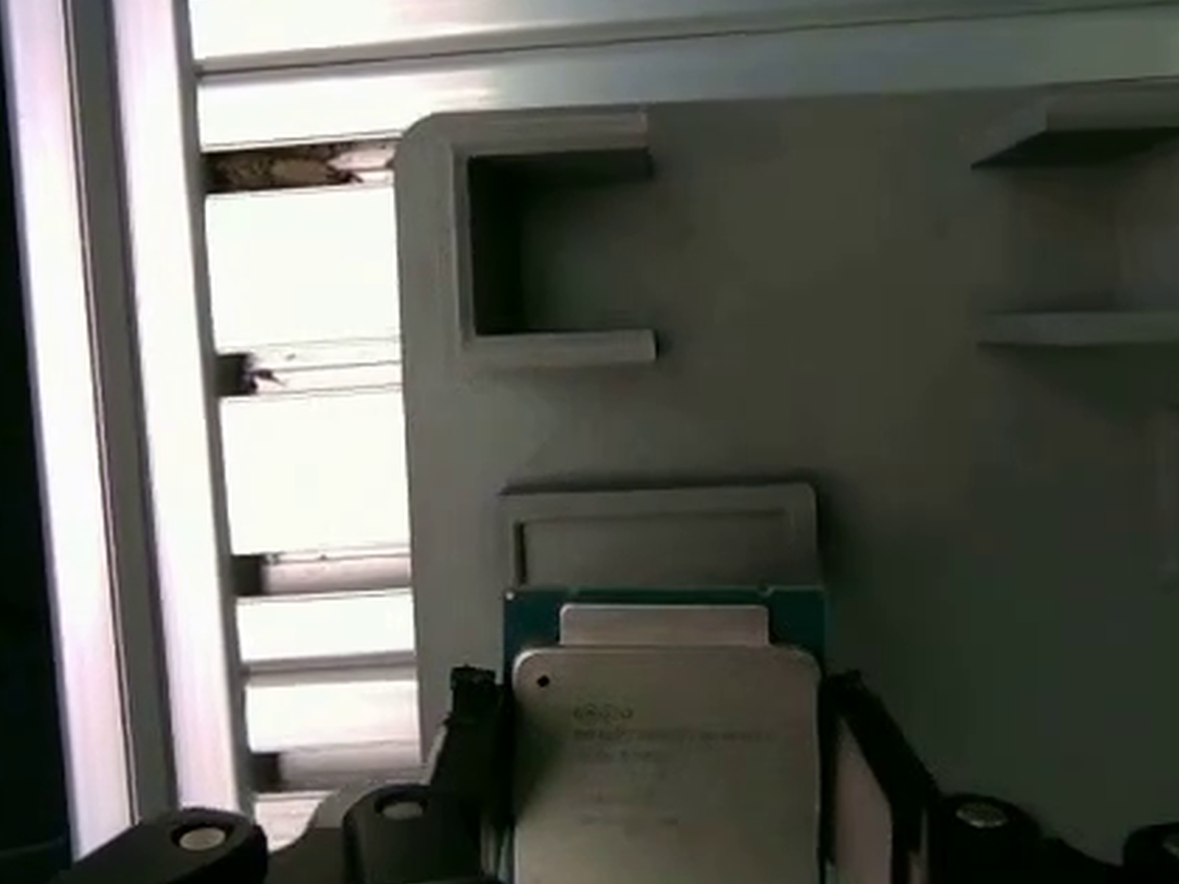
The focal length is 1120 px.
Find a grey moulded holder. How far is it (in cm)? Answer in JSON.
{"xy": [1121, 201], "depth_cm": 20.3}
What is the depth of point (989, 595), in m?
0.209
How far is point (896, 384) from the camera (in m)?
0.208
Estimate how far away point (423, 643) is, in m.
0.212
